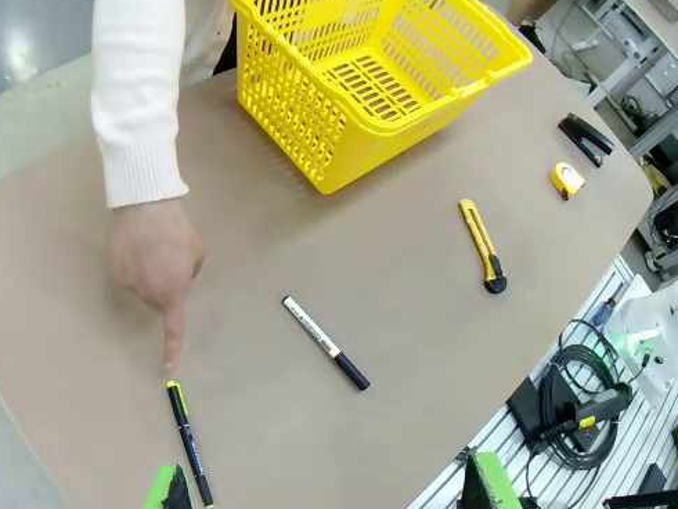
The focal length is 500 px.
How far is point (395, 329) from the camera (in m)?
0.60
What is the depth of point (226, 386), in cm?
51.9
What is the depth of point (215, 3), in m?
0.59
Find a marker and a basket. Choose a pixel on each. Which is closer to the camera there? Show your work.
Marker: at (330, 346), depth ~ 55.7 cm
Basket: at (357, 68), depth ~ 72.2 cm
Compare the depths: 55.7 < 72.2
Closer: marker
